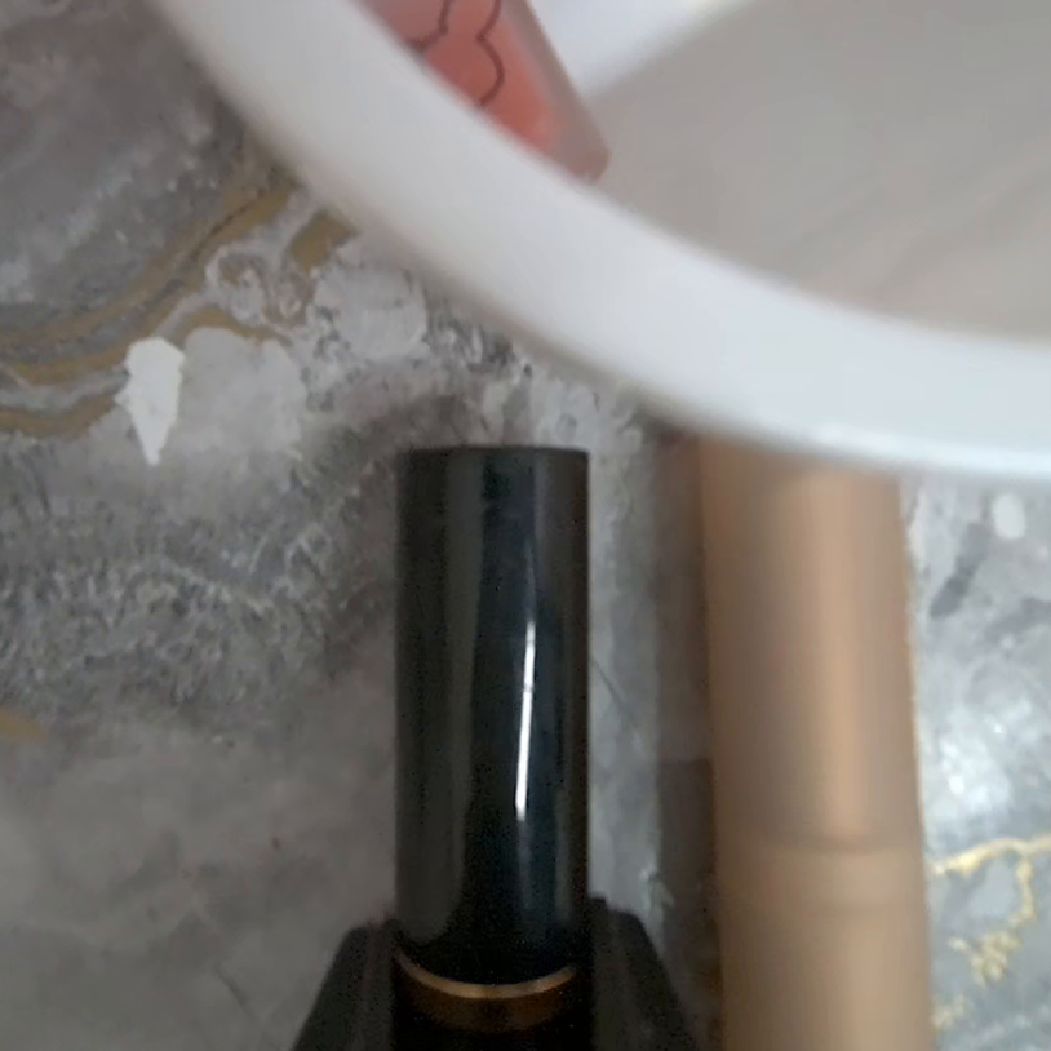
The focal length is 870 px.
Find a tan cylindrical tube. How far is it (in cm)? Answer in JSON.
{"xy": [817, 839], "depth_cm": 8.1}
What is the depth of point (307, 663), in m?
0.10
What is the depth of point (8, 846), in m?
0.09
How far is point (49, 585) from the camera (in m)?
0.10
